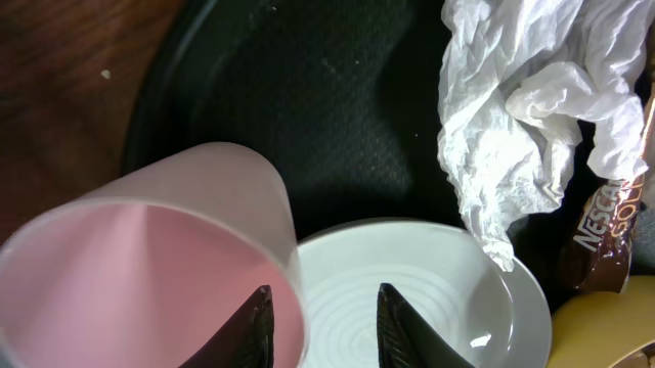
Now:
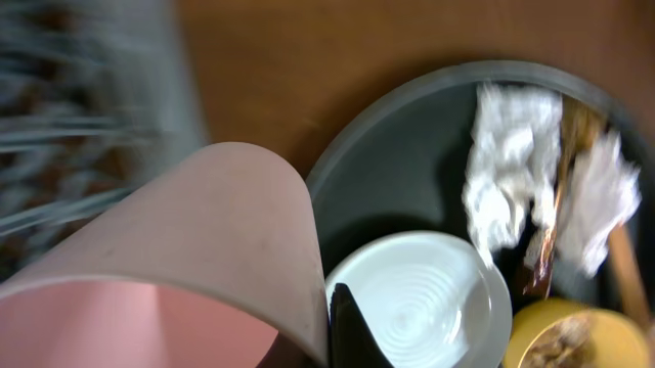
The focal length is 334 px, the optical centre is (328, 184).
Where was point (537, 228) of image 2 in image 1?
[602, 181]
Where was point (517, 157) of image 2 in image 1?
[543, 38]
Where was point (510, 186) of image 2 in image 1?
[536, 109]
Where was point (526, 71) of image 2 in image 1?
out of view
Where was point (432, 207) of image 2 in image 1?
[389, 174]
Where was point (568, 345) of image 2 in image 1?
out of view
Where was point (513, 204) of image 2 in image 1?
[545, 143]
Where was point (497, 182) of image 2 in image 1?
[507, 105]
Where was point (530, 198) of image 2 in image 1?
[583, 123]
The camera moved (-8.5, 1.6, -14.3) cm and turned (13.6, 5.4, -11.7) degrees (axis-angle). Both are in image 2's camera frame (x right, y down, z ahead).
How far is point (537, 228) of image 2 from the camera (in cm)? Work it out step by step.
Same point in image 1: (602, 181)
Lens distortion: small
With the camera's turn undone = (602, 181) rotated by (-13.6, -5.4, 11.7) degrees = (551, 311)
Disparity in y = 311 - 228 = 83 px
Pixels from centre = 311 - 184 = 127 px
Depth = (focal length * move down - pixels from centre * move ahead) / disparity = (334 * 1.6 - 127 * (-14.3)) / 83 = (534.4 - (-1816.1)) / 83 = 2350.5 / 83 = 28.3 cm
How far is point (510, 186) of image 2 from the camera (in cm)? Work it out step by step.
Same point in image 1: (536, 109)
Lens distortion: small
With the camera's turn undone = (536, 109) rotated by (-13.6, -5.4, 11.7) degrees = (495, 228)
Disparity in y = 228 - 186 = 42 px
Pixels from centre = 228 - 184 = 44 px
Depth = (focal length * move down - pixels from centre * move ahead) / disparity = (334 * 1.6 - 44 * (-14.3)) / 42 = (534.4 - (-629.2)) / 42 = 1163.6 / 42 = 27.7 cm
